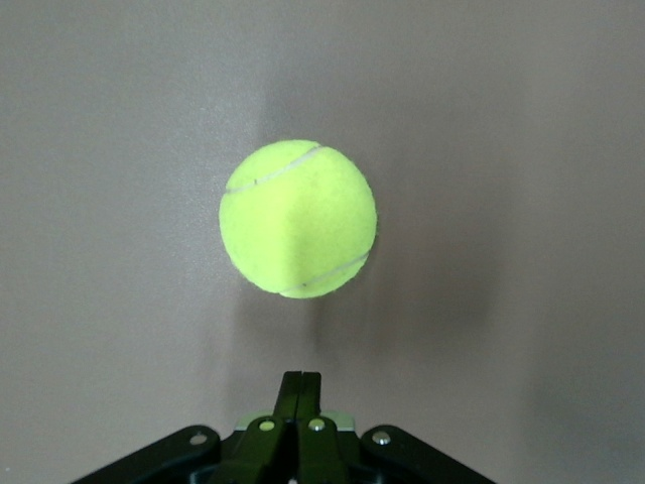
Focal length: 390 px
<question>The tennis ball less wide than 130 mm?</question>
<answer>yes</answer>
